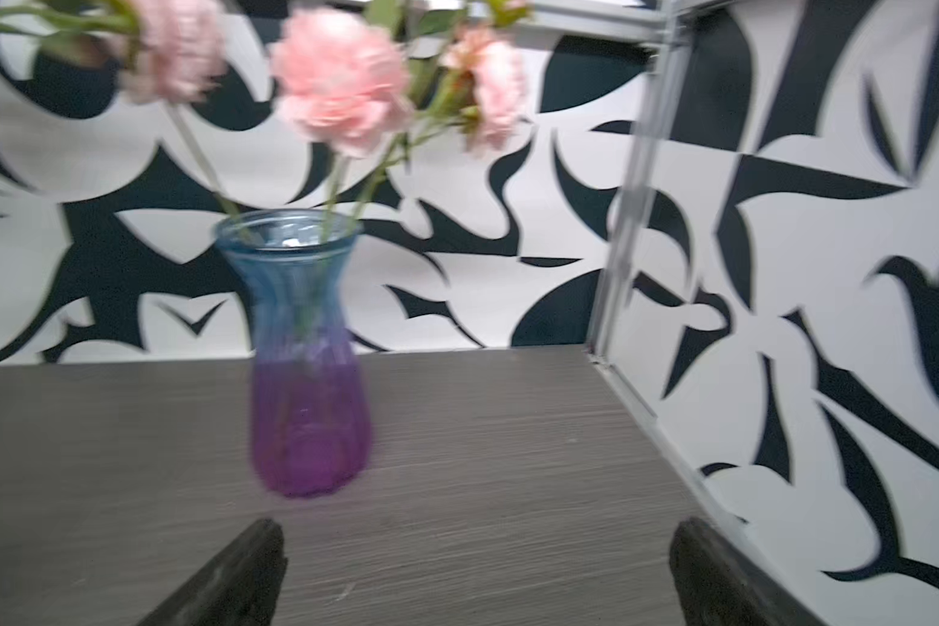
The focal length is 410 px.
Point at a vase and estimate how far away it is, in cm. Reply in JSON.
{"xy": [286, 249], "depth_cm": 26.9}
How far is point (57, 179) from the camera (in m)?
0.44
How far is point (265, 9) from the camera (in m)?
0.42
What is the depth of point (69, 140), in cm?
43.2
